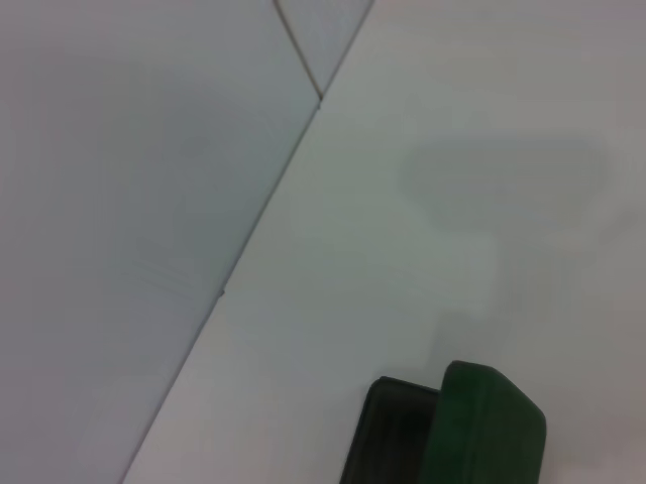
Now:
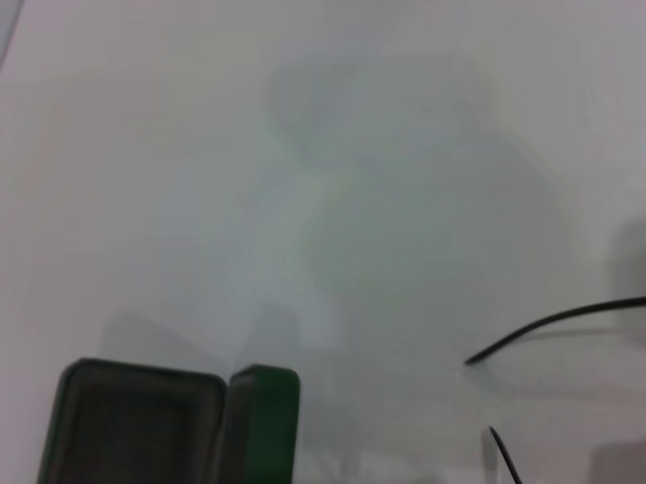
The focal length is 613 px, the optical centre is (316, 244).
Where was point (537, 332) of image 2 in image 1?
out of view
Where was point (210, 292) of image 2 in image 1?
[515, 325]
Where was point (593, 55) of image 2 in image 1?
out of view
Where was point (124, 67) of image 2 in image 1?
[450, 100]
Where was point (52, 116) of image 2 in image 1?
[374, 132]
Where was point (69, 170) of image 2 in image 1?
[383, 183]
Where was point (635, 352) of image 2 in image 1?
out of view
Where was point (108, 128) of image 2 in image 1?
[427, 152]
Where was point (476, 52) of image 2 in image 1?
out of view
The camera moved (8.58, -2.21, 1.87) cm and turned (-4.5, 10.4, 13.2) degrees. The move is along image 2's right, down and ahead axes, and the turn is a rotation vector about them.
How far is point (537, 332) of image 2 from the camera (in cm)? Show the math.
In image 1: out of view, so can't triangulate
Estimated depth ≈ 23.0 cm
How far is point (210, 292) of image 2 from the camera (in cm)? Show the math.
In image 1: (515, 325)
Lens distortion: small
Without the rotation = (515, 325) rotated by (4.5, -10.4, -13.2) degrees = (405, 241)
Disparity in x = 405 − 210 = 195 px
Pixels from centre = 405 − 316 = 89 px
Depth = (focal length × move right − pixels from centre × move ahead) ÷ disparity = (613 × 8.58 − 89 × 1.87) ÷ 195 = (5259.54 − 166.43) ÷ 195 = 5093.11 ÷ 195 = 26.1 cm
